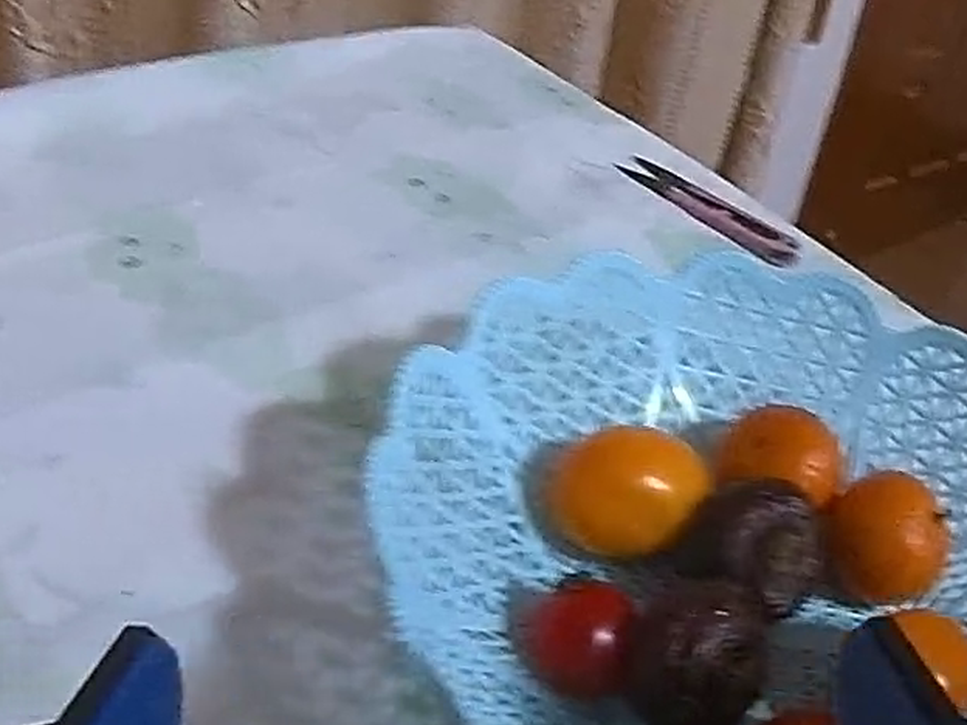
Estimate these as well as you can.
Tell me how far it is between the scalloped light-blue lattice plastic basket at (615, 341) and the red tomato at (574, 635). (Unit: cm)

Approximately 10.4 centimeters.

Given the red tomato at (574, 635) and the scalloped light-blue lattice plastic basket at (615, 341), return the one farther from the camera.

The scalloped light-blue lattice plastic basket.

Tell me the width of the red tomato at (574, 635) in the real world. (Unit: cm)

Approximately 2.6 centimeters.

